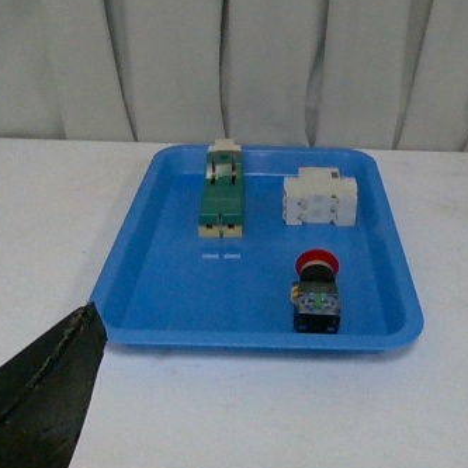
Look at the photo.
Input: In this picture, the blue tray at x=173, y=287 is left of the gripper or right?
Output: left
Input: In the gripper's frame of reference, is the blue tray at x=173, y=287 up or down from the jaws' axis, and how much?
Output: 10.1 in down
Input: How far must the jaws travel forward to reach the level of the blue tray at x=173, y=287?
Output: 12.5 in
